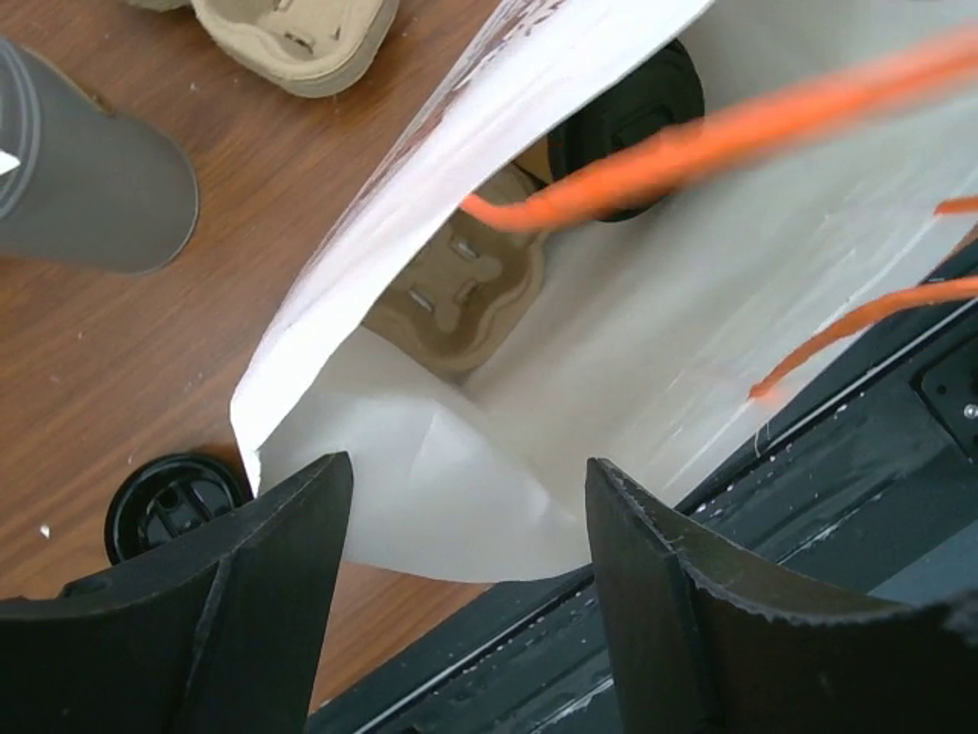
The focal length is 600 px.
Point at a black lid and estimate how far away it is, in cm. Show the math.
Location: (174, 493)
Edge pixels: (105, 526), (230, 468)
Span in pixels = √((230 - 105)² + (526 - 468)²) = 138 px
Physical span ≈ 8.5 cm
Distance = focal length · physical span / span in pixels = 600 · 8.5 / 138 = 37.0 cm
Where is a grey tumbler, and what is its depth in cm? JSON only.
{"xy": [100, 194], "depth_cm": 31.4}
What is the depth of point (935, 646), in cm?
3.7
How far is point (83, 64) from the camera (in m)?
0.41
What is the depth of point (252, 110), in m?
0.40
